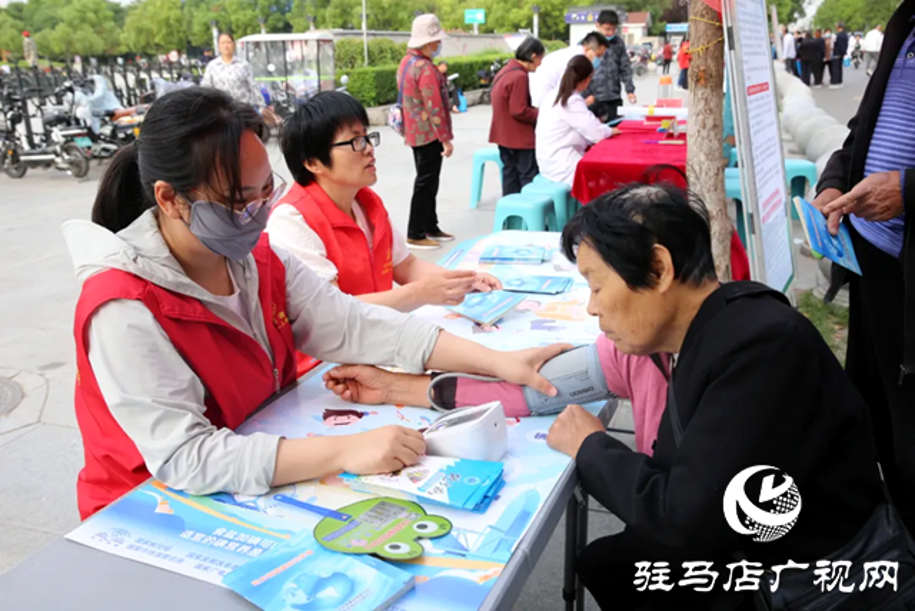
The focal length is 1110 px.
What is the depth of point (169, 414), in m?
1.702
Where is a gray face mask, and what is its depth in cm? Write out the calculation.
Location: (226, 229)
Endpoints: (190, 221), (259, 236)
Apparent span = sqrt((259 - 190)^2 + (236 - 221)^2) = 71 px
True span ≈ 11.5 cm
Distance = focal length * true span / apparent span = 1110 * 11.5 / 71 = 179.8 cm
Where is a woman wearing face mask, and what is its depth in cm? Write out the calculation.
Location: (222, 319)
Endpoints: (110, 165), (325, 474)
Apparent span = sqrt((325 - 110)^2 + (474 - 165)^2) = 376 px
True span ≈ 60.7 cm
Distance = focal length * true span / apparent span = 1110 * 60.7 / 376 = 179.2 cm
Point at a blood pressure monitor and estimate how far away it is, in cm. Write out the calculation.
Location: (469, 434)
Endpoints: (426, 441), (506, 428)
Apparent span = sqrt((506 - 426)^2 + (441 - 428)^2) = 81 px
True span ≈ 12.9 cm
Distance = focal length * true span / apparent span = 1110 * 12.9 / 81 = 176.8 cm
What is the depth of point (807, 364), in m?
1.570
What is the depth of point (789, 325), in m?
1.583
